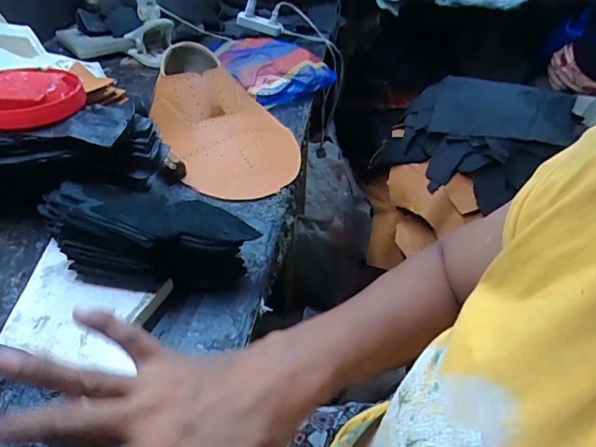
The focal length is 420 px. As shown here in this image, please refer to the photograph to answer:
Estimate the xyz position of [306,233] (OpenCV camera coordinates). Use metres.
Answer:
(0.021, 0.028, 1.170)

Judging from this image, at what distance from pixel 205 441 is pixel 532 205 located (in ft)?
0.696

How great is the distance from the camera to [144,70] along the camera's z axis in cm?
80.6

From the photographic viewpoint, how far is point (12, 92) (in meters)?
0.424

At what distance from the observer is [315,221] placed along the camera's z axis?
121.9cm

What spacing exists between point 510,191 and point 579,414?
0.804 metres

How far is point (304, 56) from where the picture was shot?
0.765 m

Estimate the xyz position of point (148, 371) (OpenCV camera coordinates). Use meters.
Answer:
(-0.087, 0.086, 0.240)

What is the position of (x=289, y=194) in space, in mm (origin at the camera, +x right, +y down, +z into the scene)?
(-11, -36, 530)

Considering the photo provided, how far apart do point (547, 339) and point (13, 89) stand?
0.513 metres

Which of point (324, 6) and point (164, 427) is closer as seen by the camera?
point (164, 427)

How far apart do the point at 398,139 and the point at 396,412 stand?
0.863 metres

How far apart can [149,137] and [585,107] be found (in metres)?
1.277

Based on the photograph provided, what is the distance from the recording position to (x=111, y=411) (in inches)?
8.29

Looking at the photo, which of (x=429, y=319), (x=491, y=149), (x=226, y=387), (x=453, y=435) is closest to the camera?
(x=453, y=435)

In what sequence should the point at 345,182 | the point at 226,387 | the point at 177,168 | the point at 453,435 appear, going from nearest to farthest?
the point at 453,435 < the point at 226,387 < the point at 177,168 < the point at 345,182

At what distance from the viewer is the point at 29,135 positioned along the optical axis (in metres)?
0.410

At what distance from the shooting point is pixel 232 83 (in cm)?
62.6

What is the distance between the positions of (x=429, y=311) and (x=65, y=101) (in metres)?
0.401

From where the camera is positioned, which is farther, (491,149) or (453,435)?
(491,149)

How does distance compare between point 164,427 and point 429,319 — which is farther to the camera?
point 429,319

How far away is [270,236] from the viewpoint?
1.526ft

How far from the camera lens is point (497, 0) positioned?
122.6 cm
